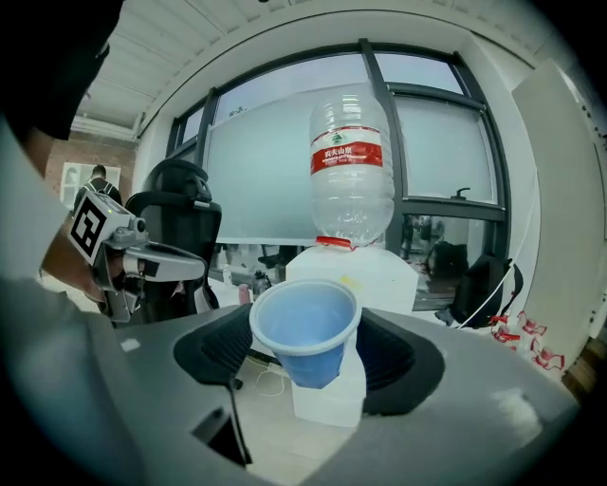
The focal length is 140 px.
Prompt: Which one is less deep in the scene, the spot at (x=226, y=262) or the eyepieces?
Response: eyepieces not found

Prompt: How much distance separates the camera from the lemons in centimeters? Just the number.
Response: not visible

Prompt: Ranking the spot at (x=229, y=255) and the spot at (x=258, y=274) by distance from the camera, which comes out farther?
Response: spot at (x=229, y=255)

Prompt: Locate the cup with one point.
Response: (x=306, y=329)

